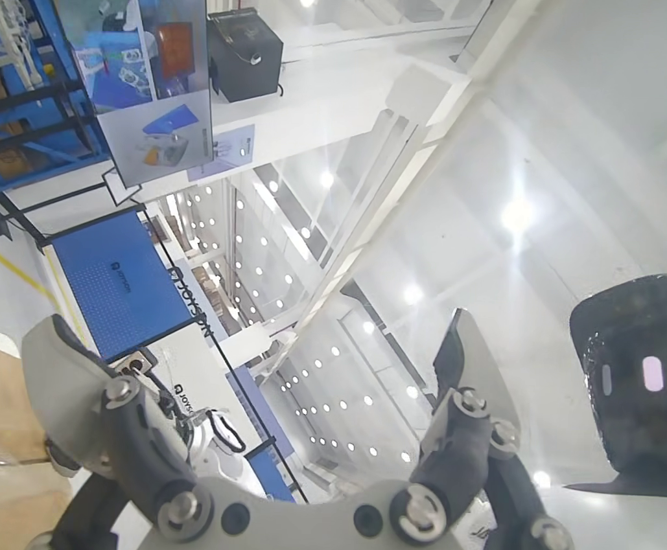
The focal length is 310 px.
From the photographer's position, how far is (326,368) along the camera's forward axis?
7219 millimetres

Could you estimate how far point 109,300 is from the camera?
289.9cm

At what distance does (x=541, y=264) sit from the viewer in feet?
14.439

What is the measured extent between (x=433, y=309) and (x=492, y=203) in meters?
1.947

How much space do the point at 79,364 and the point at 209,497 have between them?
0.173 ft

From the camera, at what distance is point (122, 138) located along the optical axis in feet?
7.025

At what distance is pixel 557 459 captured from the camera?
3.904 meters

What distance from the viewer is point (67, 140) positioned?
2.270 meters

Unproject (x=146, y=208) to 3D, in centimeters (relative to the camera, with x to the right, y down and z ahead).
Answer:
(-210.5, -76.2, 334.2)

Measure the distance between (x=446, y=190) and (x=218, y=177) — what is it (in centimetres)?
357.4

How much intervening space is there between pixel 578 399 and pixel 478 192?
3.076m

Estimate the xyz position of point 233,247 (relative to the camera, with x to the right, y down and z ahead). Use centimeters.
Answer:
(-214.4, -59.9, 652.6)

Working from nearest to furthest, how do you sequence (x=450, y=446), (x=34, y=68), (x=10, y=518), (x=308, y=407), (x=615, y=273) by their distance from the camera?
(x=450, y=446) → (x=10, y=518) → (x=34, y=68) → (x=615, y=273) → (x=308, y=407)

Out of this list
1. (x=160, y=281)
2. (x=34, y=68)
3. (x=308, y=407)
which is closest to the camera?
(x=34, y=68)

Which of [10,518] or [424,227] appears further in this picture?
[424,227]

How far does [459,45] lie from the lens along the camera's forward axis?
455.0 cm

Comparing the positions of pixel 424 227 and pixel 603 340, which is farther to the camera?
pixel 424 227

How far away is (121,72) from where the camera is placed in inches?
70.19

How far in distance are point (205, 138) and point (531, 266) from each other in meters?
4.401

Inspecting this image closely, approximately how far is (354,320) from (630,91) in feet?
16.473

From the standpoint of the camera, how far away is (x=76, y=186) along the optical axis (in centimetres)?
263.7

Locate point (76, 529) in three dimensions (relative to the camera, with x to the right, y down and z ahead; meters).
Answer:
(-0.061, 0.061, 0.059)

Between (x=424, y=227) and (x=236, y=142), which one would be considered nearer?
(x=236, y=142)
